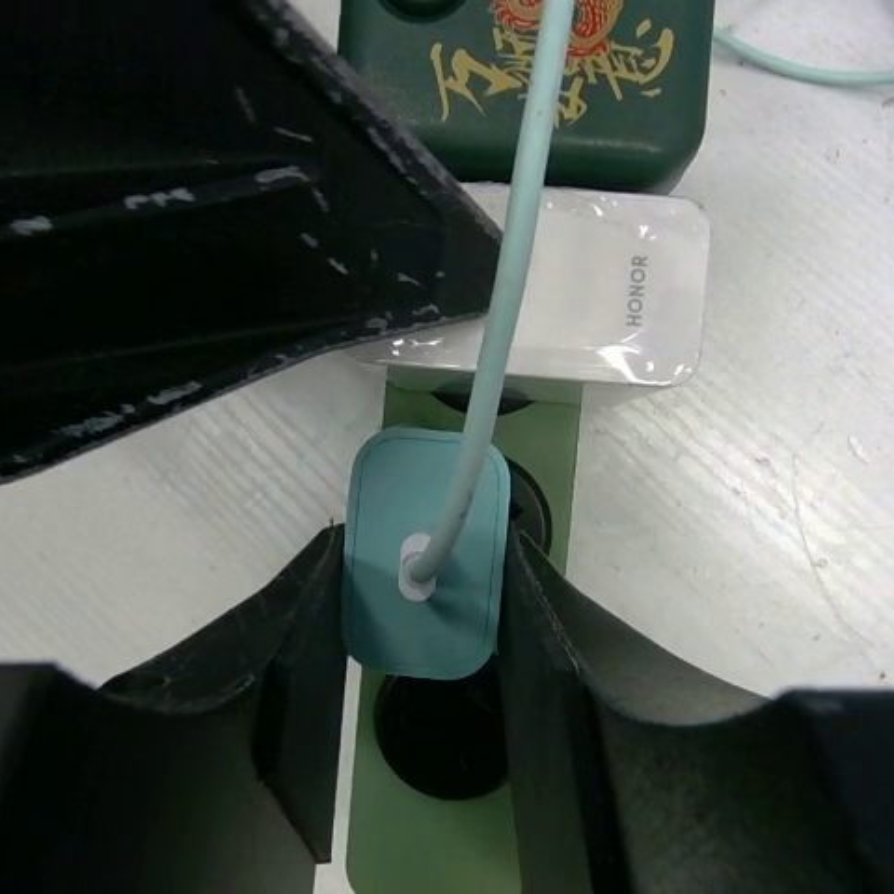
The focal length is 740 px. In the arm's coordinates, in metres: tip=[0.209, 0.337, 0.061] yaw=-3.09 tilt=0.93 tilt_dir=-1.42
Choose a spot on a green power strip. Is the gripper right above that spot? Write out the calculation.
Green power strip: at (418, 842)
Spot straight below the gripper: (423, 546)
Offset right in the image ≈ -0.005 m
Offset up in the image ≈ -0.070 m
Image right, in the arm's axes = (cos(yaw), sin(yaw)) = (cos(-3.09), sin(-3.09)) = (-0.999, -0.052)
Image up, in the arm's axes = (-sin(yaw), cos(yaw)) = (0.052, -0.999)
Move = offset right * image right + offset up * image up = -0.005 * (-0.999, -0.052) + (-0.070) * (0.052, -0.999) = (0.001, 0.070) m
Goal = tip + move = (0.209, 0.337) + (0.001, 0.070) = (0.210, 0.407) m
Distance to move = sqrt(0.001^2 + 0.070^2) = 0.070 m
Lined up (within 0.02 m)? 0.070 >= 0.02, so no
